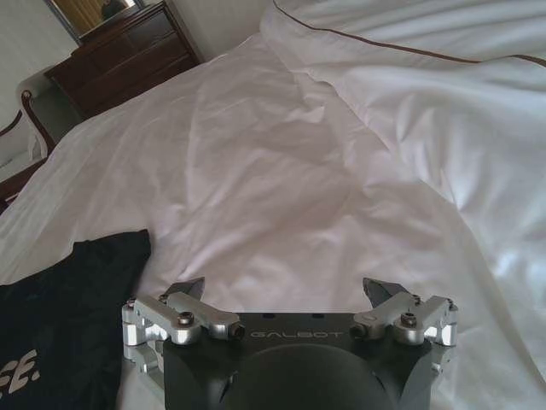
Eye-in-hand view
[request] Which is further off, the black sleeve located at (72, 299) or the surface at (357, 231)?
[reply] black sleeve located at (72, 299)
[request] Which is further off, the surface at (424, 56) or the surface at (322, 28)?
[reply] surface at (322, 28)
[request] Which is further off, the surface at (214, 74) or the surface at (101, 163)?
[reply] surface at (214, 74)
